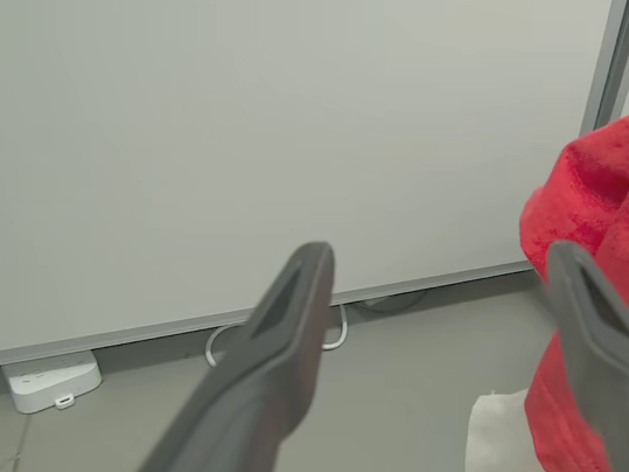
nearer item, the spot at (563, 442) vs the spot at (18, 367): spot at (563, 442)
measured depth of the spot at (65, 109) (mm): 623
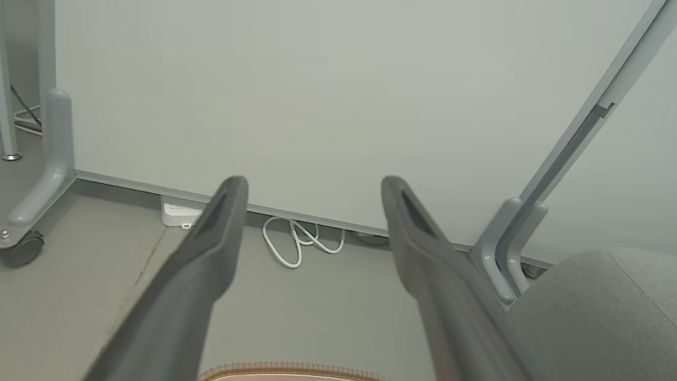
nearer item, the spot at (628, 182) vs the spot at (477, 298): spot at (477, 298)
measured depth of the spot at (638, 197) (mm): 873
